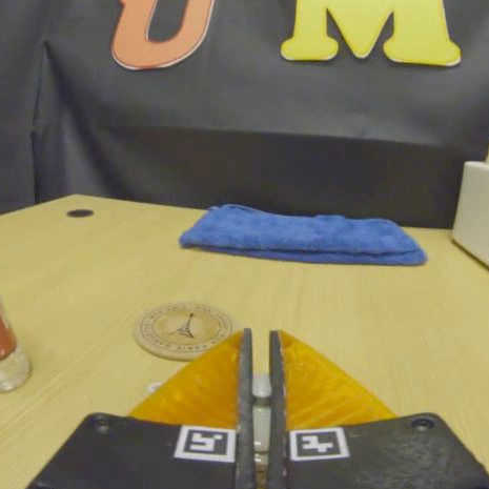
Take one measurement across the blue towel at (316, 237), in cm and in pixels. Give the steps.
Actual size: about 36.8 cm
Edges: (193, 226), (420, 247)
Size in the image = sqrt((420 - 193)^2 + (247 - 226)^2) = 228 px
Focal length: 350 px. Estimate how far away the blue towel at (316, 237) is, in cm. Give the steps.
Distance = focal length * actual size / size in the image = 350 * 36.8 / 228 = 56.5 cm
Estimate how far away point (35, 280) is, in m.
0.36
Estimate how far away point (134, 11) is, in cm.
70.4
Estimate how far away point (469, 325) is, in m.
0.28
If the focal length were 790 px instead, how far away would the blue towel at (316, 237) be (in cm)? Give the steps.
Distance = focal length * actual size / size in the image = 790 * 36.8 / 228 = 127.5 cm
